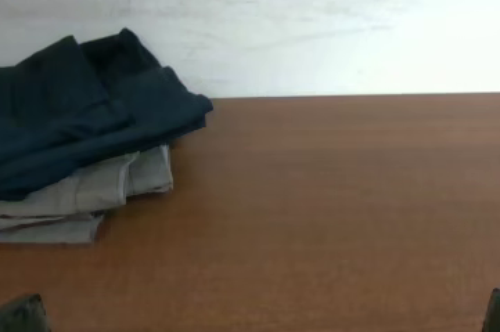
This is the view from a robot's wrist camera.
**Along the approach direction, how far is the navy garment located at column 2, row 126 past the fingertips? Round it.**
around 33 centimetres

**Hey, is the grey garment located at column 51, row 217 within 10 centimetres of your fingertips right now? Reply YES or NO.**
NO

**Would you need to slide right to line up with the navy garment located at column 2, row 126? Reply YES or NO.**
NO

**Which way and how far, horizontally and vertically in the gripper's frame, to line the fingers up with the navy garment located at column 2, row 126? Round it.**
26 centimetres left / 9 centimetres down

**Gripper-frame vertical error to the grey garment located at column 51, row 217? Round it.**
13 centimetres down

